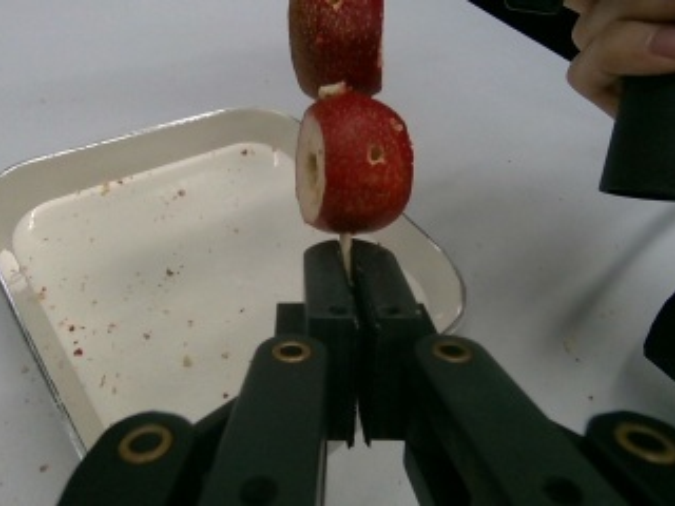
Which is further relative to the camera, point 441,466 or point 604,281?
point 604,281

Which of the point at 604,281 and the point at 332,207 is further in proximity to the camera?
the point at 604,281

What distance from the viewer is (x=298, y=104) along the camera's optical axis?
28.0 centimetres

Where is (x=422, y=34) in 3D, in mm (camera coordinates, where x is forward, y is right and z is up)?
(398, 72, 187)

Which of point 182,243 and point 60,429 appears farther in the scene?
point 182,243

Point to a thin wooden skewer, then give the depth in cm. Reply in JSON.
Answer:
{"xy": [342, 245], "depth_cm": 10.0}

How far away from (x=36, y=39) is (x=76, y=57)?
0.03m

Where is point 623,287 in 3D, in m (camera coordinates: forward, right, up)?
(0.243, 0.143, -0.018)

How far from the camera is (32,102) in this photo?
0.724 ft

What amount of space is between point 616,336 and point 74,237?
24.0 cm

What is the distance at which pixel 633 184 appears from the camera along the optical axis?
5.52 inches

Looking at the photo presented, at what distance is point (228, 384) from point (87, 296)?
6.2 centimetres

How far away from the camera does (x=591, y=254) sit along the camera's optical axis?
0.26m

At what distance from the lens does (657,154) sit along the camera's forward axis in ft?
0.45

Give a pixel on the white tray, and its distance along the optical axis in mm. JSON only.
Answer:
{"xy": [9, 199], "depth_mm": 167}

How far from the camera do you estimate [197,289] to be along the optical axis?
0.17 meters

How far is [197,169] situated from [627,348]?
0.702ft

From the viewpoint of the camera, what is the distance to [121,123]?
228 millimetres

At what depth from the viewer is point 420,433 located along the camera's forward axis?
72 millimetres
